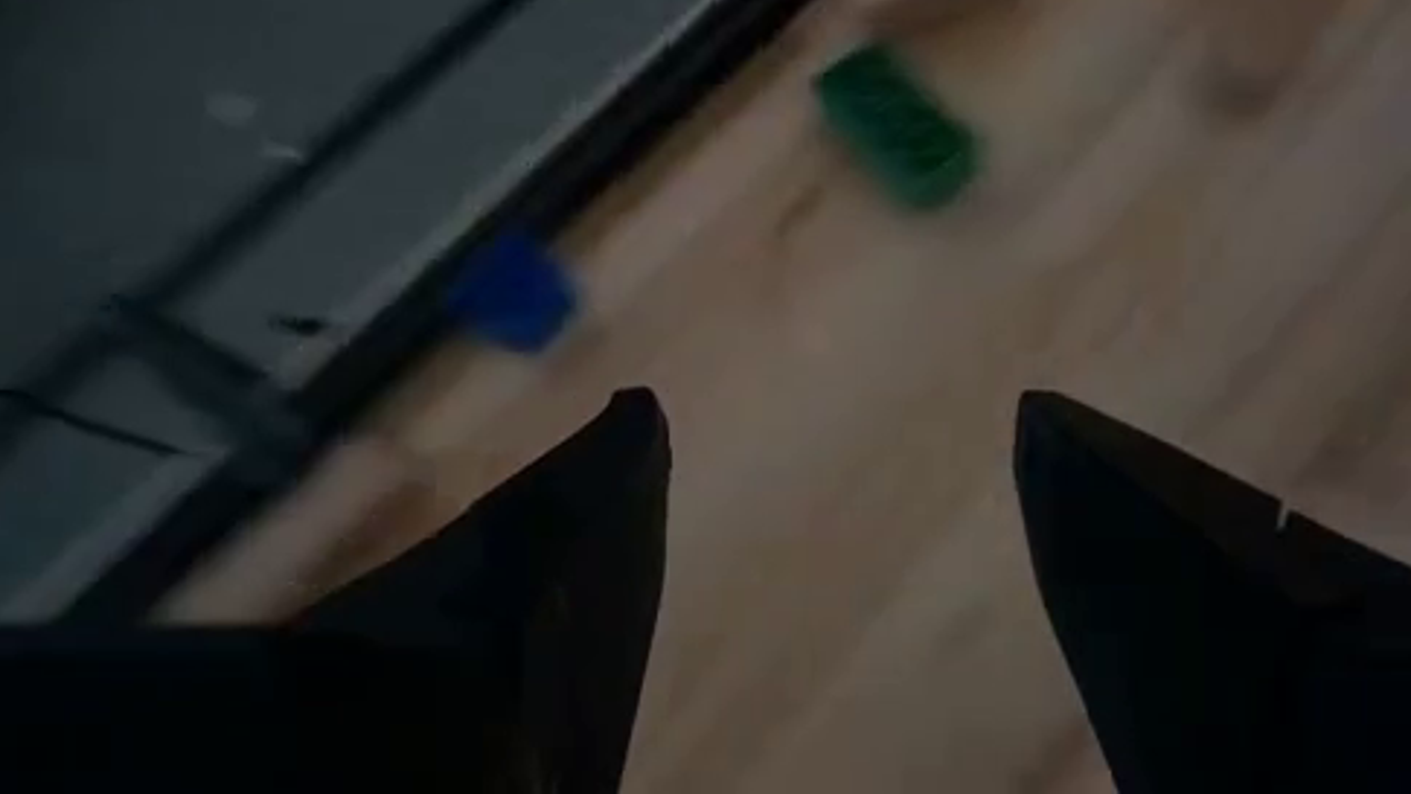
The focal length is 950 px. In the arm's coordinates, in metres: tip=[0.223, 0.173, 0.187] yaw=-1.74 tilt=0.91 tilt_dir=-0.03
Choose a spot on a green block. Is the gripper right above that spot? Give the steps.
Green block: pixel (894, 126)
Where the gripper would land: (927, 688)
Gap right in the image: about 0.005 m (measured in the arm's xy plane; from this camera angle, the point appears left of the landing spot)
Gap up in the image: about 0.183 m
Image right, in the arm's axes = (cos(yaw), sin(yaw)) = (cos(-1.74), sin(-1.74)) = (-0.168, -0.986)
Image up, in the arm's axes = (-sin(yaw), cos(yaw)) = (0.986, -0.168)
Move = gap right * image right + gap up * image up = 0.005 * (-0.168, -0.986) + 0.183 * (0.986, -0.168) = (0.180, -0.036) m
Goal = tip + move = (0.223, 0.173) + (0.180, -0.036) = (0.403, 0.137) m
Length of the move = sqrt(0.180^2 + (-0.036)^2) = 0.184 m
Lined up (within 0.02 m)? 0.184 >= 0.02, so no
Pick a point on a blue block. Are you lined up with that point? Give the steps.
Blue block: pixel (516, 292)
Where the gripper would land: (927, 688)
Gap right in the image: about -0.129 m
Gap up in the image: about 0.128 m
Image right, in the arm's axes = (cos(yaw), sin(yaw)) = (cos(-1.74), sin(-1.74)) = (-0.168, -0.986)
Image up, in the arm's axes = (-sin(yaw), cos(yaw)) = (0.986, -0.168)
Move = gap right * image right + gap up * image up = -0.129 * (-0.168, -0.986) + 0.128 * (0.986, -0.168) = (0.148, 0.106) m
Goal = tip + move = (0.223, 0.173) + (0.148, 0.106) = (0.371, 0.279) m
Length of the move = sqrt(0.148^2 + 0.106^2) = 0.182 m
Lined up (within 0.02 m)? 0.182 >= 0.02, so no
